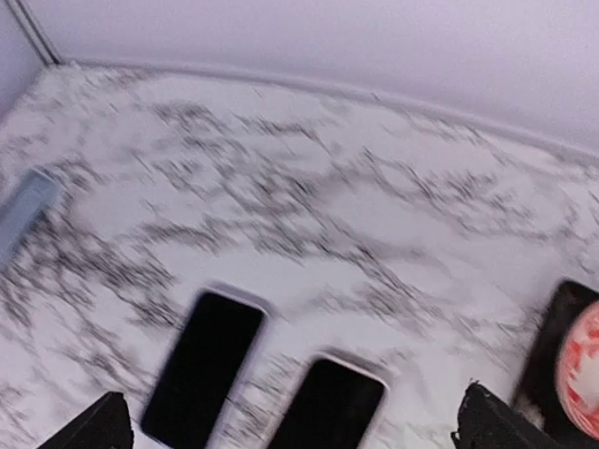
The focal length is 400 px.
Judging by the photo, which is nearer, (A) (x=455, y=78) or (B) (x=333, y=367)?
(B) (x=333, y=367)

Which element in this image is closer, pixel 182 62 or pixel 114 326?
pixel 114 326

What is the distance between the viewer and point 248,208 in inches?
16.26

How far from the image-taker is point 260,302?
0.360 meters

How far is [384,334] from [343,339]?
0.116 feet

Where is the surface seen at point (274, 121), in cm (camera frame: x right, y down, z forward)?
(-3.0, -12.5, 47.3)

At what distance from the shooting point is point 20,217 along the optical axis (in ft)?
1.462

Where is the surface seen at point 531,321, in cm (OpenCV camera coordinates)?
(21.5, 9.0, 31.7)

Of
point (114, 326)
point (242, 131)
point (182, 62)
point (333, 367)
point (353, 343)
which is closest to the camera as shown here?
point (333, 367)

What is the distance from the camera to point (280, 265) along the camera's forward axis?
37.7 centimetres

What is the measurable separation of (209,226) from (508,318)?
1.016ft

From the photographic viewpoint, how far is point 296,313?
0.351 metres

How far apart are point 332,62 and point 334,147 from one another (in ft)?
0.401

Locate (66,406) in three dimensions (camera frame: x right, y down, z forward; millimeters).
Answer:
(-232, 184, 321)

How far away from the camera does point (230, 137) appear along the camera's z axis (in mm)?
468

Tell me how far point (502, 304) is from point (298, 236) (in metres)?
0.207

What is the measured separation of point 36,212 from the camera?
44.6cm

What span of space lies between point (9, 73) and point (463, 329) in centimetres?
84.7

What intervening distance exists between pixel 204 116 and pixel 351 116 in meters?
0.189

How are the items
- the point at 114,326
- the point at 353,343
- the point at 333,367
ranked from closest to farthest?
the point at 333,367 < the point at 353,343 < the point at 114,326

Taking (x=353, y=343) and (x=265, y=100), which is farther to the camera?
(x=265, y=100)

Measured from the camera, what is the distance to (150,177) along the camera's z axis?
451mm

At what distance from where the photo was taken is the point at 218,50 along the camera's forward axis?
1.726ft
